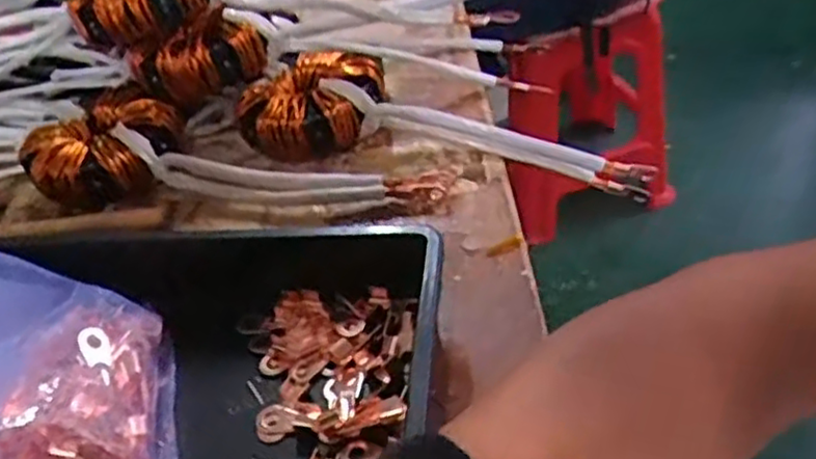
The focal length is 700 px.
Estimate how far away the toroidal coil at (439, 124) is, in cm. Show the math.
Endpoints: (239, 124), (655, 168)
Actual size ≈ 38.0 cm
Size in the image = √((655 - 239)² + (168 - 124)²) = 418 px
Depth = focal length × actual size / size in the image = 700 × 38.0 / 418 = 63.6 cm
